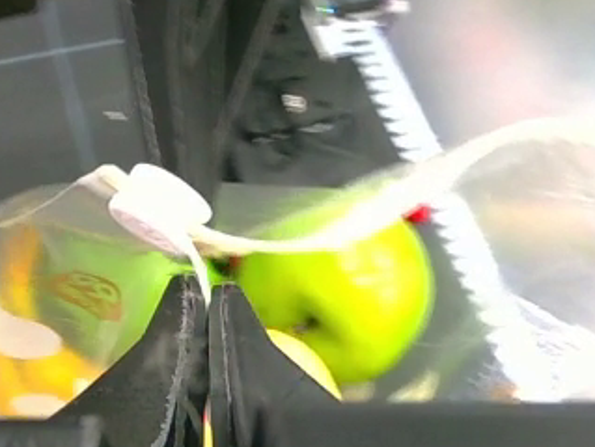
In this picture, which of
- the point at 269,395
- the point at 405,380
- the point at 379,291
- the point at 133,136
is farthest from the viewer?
the point at 133,136

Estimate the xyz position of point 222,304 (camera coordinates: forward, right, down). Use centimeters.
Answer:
(12.6, -1.3, 1.4)

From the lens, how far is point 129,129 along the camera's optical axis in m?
0.441

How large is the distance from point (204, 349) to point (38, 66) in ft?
1.283

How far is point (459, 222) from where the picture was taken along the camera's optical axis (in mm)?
455

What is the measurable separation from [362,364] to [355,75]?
0.252 metres

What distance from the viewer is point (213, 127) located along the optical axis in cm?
16.1

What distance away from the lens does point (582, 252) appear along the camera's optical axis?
465 mm

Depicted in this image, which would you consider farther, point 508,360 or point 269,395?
point 508,360

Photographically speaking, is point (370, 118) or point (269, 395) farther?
point (370, 118)

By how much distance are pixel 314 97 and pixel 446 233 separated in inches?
4.60

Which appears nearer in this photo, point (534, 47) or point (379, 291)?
point (379, 291)

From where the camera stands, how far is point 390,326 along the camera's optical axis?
0.278 meters

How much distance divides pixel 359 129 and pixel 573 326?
0.172 meters

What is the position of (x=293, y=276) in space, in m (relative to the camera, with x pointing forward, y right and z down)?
(0.278, -0.002, 0.020)

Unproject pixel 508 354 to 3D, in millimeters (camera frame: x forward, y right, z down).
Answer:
(425, 117, 74)

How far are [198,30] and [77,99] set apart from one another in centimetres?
31.7

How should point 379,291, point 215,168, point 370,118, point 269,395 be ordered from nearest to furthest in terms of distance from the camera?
point 269,395
point 215,168
point 379,291
point 370,118

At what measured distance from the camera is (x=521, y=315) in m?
0.438

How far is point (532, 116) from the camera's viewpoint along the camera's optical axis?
501mm

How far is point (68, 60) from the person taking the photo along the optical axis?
0.452 m

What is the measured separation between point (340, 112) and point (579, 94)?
174 mm

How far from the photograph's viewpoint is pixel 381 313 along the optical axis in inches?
10.85
